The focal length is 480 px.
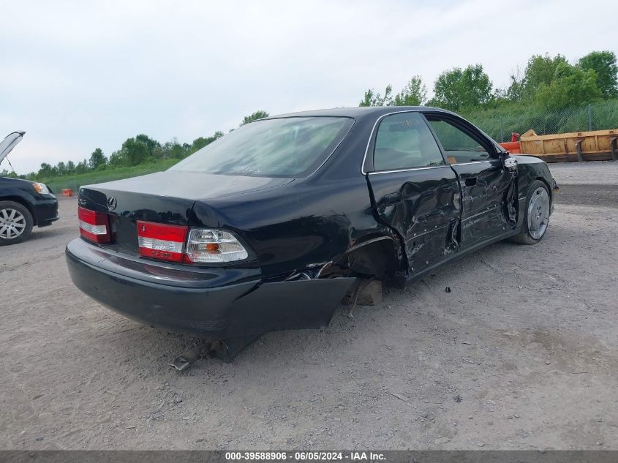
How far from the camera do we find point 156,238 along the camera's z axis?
260 cm

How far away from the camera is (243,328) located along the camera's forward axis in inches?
99.8

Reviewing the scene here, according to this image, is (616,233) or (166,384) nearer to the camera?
(166,384)

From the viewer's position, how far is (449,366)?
280 centimetres

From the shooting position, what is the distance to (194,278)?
8.02 ft

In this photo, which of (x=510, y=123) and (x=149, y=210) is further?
(x=510, y=123)

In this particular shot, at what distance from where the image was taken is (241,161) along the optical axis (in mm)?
3285

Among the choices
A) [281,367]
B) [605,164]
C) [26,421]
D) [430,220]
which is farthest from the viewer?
[605,164]

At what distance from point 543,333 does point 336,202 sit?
1.63m

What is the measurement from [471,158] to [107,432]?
364 cm

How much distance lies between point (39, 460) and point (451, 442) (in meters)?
1.87

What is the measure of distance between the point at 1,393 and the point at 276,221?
1.88 m

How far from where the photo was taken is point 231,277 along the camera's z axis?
95.8 inches

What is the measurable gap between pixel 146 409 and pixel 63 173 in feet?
258

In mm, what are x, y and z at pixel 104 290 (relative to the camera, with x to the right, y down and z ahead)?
(-1194, 342, 2797)

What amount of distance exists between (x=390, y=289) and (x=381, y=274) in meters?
0.66

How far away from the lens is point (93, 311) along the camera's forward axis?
3930 mm

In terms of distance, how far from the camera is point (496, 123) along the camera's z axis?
87.7ft

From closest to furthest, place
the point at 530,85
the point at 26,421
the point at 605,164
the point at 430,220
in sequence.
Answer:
the point at 26,421, the point at 430,220, the point at 605,164, the point at 530,85

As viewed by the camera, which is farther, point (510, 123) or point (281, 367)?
point (510, 123)

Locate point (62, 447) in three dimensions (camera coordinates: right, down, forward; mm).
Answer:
(-1169, 1023, 2266)

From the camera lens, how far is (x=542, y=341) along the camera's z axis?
301 centimetres

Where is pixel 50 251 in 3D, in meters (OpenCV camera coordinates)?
(-3.66, 0.28, 6.77)
